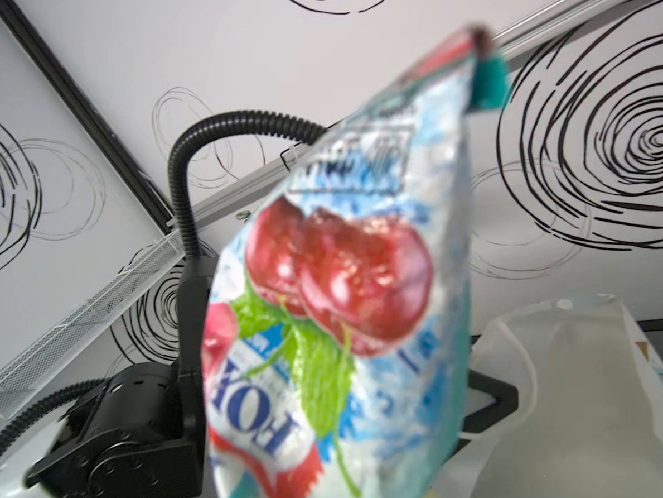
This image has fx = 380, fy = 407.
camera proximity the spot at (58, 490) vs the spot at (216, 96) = The spot at (58, 490).
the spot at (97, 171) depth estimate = 0.831 m.
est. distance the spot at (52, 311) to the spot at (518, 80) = 0.866 m.
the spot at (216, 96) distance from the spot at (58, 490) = 0.629 m.
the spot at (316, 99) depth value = 0.609 m.
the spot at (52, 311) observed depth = 0.710 m.
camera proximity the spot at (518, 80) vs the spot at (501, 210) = The spot at (518, 80).
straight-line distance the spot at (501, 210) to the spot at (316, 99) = 0.332 m.
